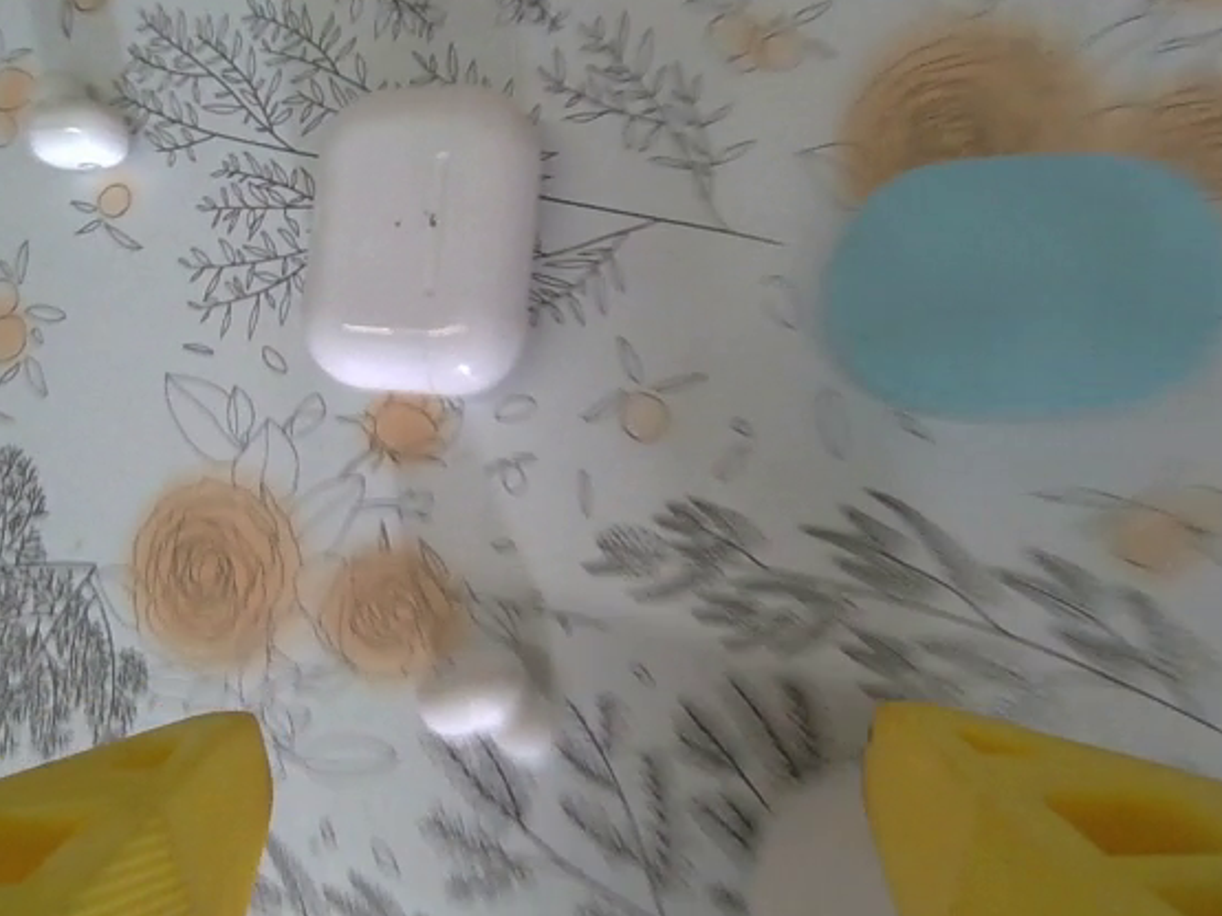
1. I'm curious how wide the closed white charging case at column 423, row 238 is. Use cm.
4.2 centimetres
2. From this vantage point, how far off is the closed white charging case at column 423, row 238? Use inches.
6.2 inches
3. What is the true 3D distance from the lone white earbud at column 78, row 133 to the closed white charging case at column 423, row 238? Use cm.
9.1 centimetres
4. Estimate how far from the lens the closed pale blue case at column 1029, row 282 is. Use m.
0.131 metres
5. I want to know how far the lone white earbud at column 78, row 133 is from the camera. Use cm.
18.7 centimetres
